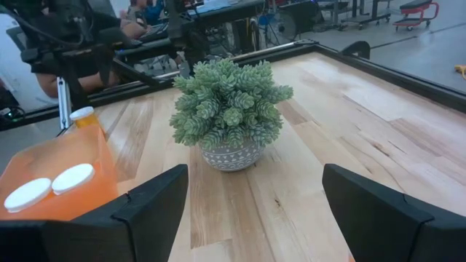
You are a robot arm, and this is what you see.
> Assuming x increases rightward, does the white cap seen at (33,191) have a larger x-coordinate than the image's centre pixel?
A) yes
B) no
B)
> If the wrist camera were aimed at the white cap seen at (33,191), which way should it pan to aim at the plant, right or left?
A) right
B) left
A)
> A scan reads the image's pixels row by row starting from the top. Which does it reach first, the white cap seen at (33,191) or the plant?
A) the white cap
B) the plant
B)
